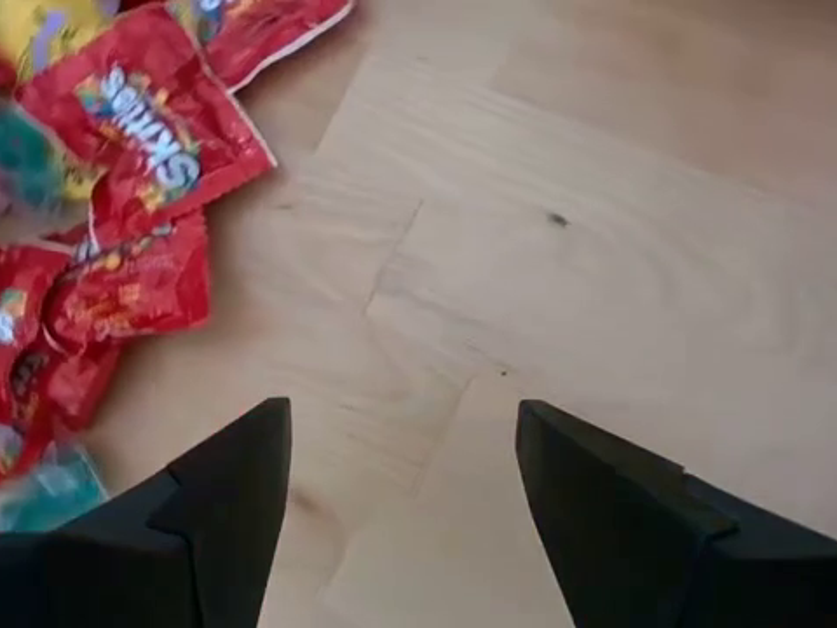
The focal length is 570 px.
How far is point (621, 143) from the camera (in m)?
0.19
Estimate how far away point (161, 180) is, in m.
0.21
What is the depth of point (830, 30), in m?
0.18
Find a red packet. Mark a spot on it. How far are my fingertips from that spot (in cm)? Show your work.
Where the fingertips would meet: at (407, 415), depth ≈ 10.9 cm
Red packet: at (131, 102), depth ≈ 21.0 cm
Ahead = object depth - fingertip depth = 21.0 - 10.9 = 10.1 cm
Right of the fingertips ≈ -9.3 cm
Down from the fingertips ≈ -10.0 cm
Straight-line distance = √(ahead² + right² + down²) = √(10.1² + (-9.3)² + (-10.0)²) = 17.0 cm
